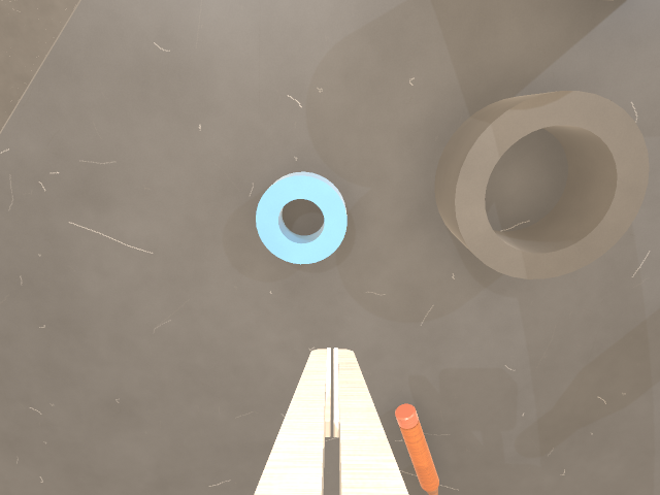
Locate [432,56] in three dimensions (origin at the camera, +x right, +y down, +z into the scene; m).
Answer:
(0.066, -0.123, 0.240)

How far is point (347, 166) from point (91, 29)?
18.6 centimetres

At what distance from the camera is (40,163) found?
265mm

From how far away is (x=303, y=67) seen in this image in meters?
0.243

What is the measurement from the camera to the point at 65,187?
27.1 centimetres

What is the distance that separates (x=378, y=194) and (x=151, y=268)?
18.5cm

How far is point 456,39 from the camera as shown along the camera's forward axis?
9.31 inches

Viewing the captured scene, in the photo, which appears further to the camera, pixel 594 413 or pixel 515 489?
pixel 515 489

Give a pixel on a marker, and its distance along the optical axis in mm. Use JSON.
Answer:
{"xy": [418, 448], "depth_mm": 322}

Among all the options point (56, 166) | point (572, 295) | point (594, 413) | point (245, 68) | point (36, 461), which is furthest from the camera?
point (36, 461)

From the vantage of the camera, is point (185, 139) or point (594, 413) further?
point (594, 413)

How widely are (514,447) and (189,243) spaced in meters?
0.340

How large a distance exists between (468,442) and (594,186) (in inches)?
9.73

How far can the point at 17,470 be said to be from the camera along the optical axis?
36.2 cm

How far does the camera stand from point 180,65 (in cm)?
24.3

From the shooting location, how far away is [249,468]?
14.06 inches

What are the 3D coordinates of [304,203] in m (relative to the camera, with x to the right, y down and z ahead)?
(-0.019, -0.032, 0.272)

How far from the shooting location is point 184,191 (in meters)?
0.270
